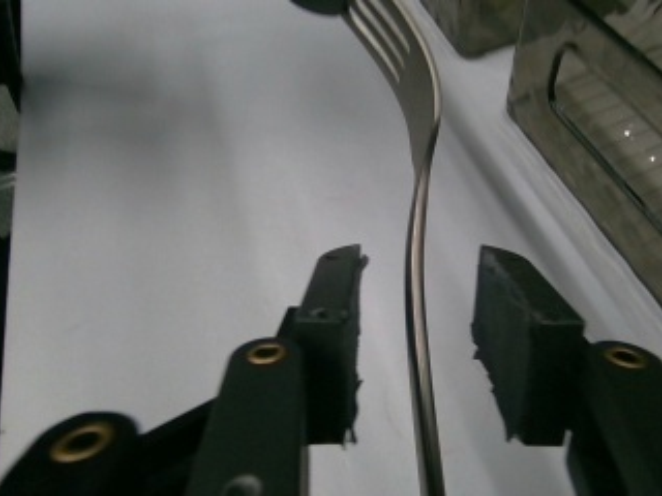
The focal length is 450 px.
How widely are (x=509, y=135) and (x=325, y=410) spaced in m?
0.188

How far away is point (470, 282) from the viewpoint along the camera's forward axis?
0.184 m

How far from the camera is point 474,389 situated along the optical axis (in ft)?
0.536

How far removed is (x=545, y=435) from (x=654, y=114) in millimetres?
114

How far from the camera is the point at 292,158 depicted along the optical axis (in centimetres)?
23.9

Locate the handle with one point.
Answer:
[416,135]

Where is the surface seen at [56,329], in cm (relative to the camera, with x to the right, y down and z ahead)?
(-12.3, 3.7, 21.5)

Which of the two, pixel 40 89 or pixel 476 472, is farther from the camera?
pixel 40 89

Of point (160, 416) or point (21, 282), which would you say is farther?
point (21, 282)

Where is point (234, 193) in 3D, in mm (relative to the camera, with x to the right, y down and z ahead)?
(-48, -28, 235)

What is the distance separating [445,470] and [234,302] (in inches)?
4.33

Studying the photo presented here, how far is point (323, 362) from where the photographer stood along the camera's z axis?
0.244 feet

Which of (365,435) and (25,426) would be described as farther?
(25,426)

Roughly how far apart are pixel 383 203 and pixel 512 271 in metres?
0.135

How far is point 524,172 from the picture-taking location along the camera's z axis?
205 mm

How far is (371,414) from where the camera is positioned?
0.167 meters

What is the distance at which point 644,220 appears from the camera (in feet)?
0.503

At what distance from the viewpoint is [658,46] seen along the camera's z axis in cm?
22.6
